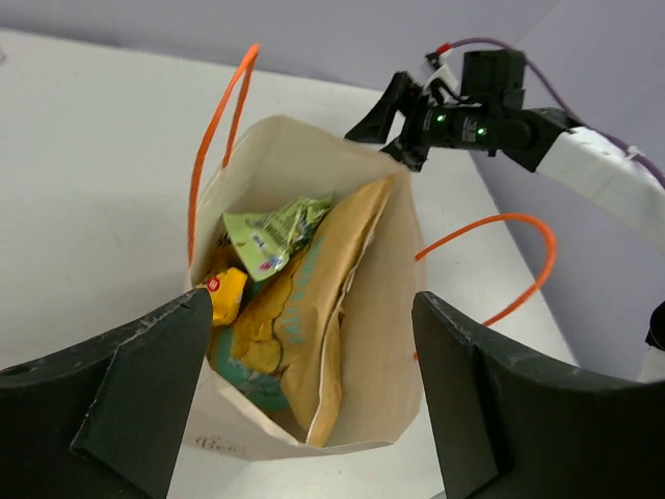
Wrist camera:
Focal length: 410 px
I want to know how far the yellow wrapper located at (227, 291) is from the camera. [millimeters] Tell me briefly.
292 mm.
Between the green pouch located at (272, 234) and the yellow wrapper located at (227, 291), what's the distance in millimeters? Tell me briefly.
Around 61 mm, point to point.
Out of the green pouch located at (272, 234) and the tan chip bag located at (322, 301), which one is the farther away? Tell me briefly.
The green pouch is more distant.
